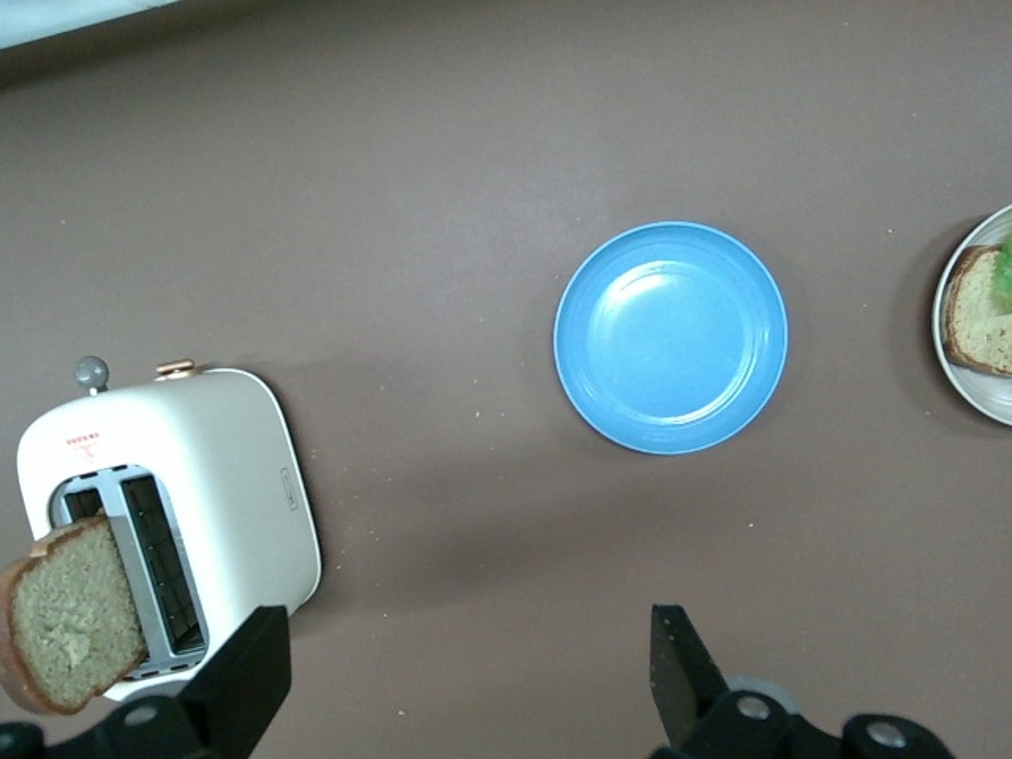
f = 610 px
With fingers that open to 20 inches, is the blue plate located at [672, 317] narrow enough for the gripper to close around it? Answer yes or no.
yes
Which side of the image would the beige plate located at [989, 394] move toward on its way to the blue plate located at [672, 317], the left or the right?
left
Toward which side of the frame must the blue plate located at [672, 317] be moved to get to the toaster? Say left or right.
left
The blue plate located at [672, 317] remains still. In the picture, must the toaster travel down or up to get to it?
up
